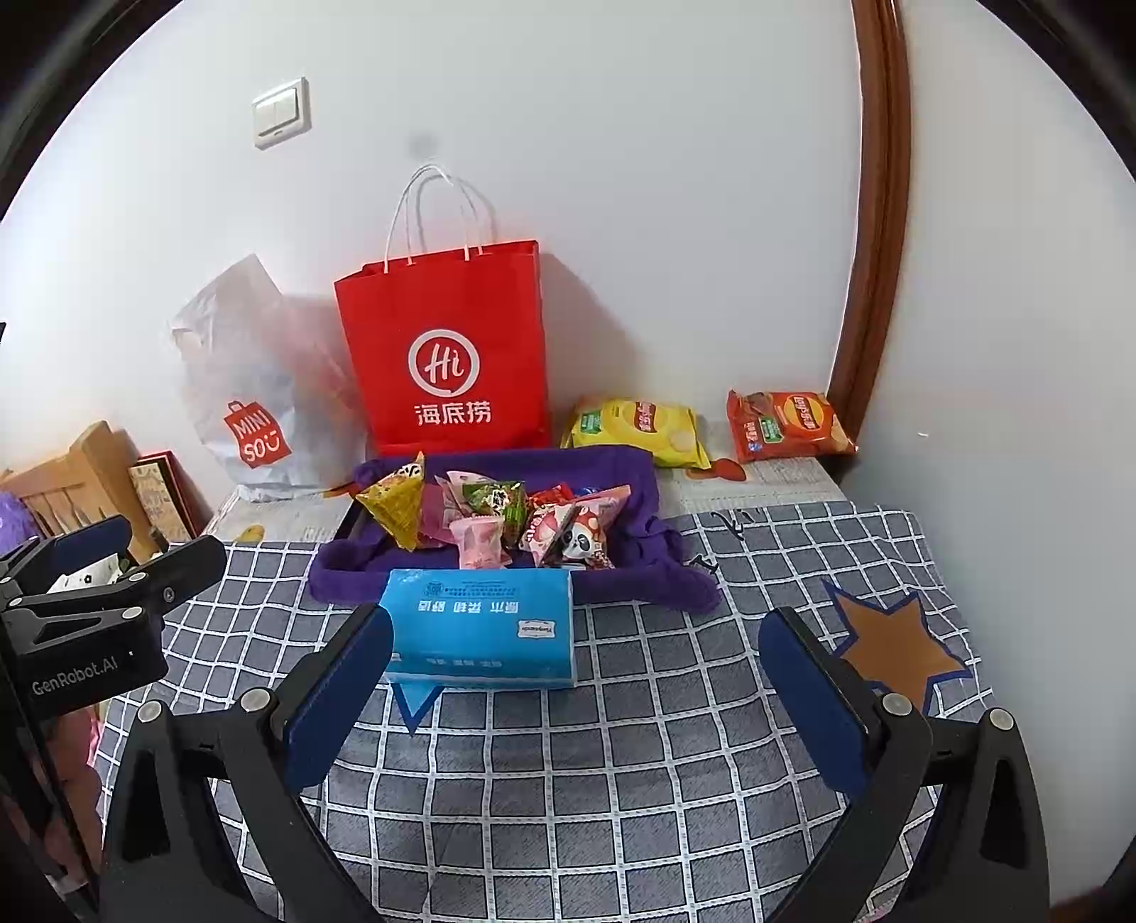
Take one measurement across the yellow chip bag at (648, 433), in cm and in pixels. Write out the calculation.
True span ≈ 16.4 cm
Edges: (572, 424), (697, 439)
Span in the image = √((697 − 572)² + (439 − 424)²) = 126 px
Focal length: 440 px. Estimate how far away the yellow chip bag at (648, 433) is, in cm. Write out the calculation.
Depth = focal length × true span / span in the image = 440 × 16.4 / 126 = 57.3 cm
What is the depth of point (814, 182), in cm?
42.6
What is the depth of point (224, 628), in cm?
33.7
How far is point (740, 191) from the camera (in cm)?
44.4
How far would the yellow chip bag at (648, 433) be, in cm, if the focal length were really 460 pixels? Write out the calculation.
Depth = focal length × true span / span in the image = 460 × 16.4 / 126 = 59.9 cm
